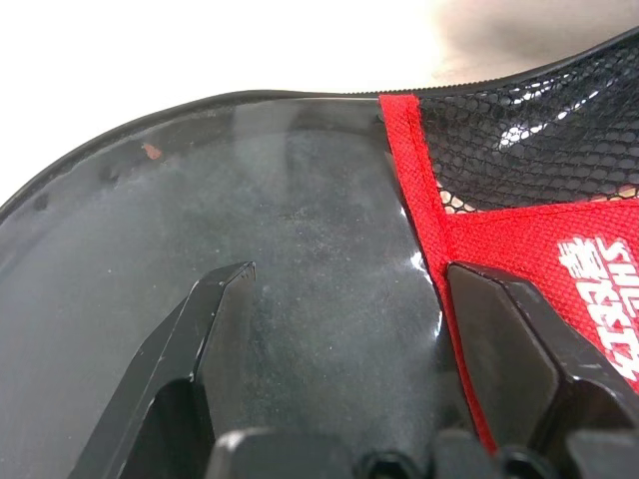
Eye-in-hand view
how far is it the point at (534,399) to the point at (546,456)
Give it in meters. 0.01 meters
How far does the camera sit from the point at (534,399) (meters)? 0.07 meters
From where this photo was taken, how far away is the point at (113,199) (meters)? 0.13 meters
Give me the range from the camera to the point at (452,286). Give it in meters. 0.10 meters
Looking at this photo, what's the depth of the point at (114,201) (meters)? 0.13 meters
